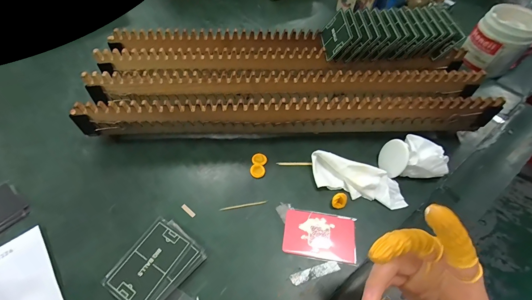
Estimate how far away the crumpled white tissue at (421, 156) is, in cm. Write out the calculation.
Edge pixels: (401, 172), (448, 172)
True size: about 6.5 cm
Size in the image = 448 - 401 = 47 px
Focal length: about 270 px
Depth = focal length * true size / size in the image = 270 * 6.5 / 47 = 37.3 cm
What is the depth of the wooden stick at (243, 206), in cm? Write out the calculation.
Edge pixels: (219, 209), (266, 201)
True size: about 6.3 cm
Size in the image = sqrt((266 - 219)^2 + (209 - 201)^2) = 48 px
Depth = focal length * true size / size in the image = 270 * 6.3 / 48 = 35.4 cm
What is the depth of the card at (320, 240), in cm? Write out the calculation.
Edge pixels: (283, 231), (355, 243)
True size: about 9.0 cm
Size in the image = sqrt((355 - 283)^2 + (243 - 231)^2) = 73 px
Depth = focal length * true size / size in the image = 270 * 9.0 / 73 = 33.3 cm
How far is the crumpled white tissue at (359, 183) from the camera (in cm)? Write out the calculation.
Edge pixels: (312, 172), (406, 203)
True size: about 13.3 cm
Size in the image = sqrt((406 - 312)^2 + (203 - 172)^2) = 99 px
Depth = focal length * true size / size in the image = 270 * 13.3 / 99 = 36.3 cm
